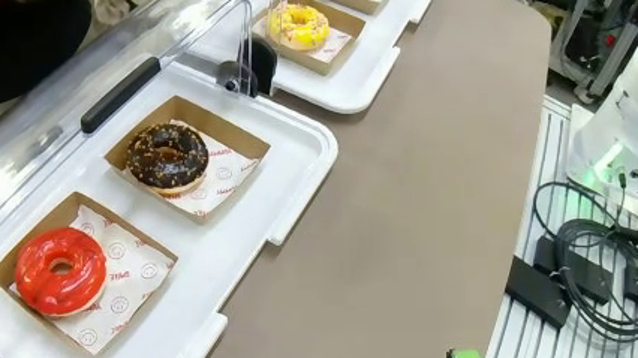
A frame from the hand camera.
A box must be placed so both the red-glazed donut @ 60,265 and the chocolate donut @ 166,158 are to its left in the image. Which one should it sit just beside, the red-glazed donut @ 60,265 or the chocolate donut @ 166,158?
The chocolate donut.
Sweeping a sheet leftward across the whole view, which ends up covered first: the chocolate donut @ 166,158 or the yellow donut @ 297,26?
The yellow donut.
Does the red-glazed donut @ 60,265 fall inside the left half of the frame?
Yes.
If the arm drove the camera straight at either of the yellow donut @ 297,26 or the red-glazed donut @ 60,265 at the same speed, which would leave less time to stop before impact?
The red-glazed donut.
